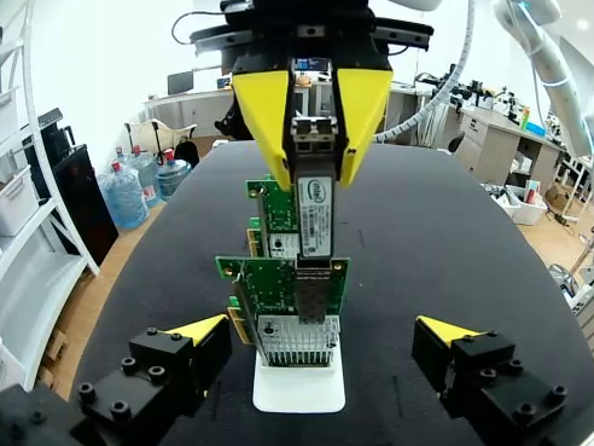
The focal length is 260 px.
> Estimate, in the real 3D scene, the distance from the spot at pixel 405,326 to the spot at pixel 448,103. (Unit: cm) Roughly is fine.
237 cm
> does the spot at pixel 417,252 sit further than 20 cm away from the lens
yes
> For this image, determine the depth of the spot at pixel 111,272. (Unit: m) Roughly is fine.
1.25 m
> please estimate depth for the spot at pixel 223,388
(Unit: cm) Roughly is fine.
19 cm
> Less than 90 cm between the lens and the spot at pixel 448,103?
no
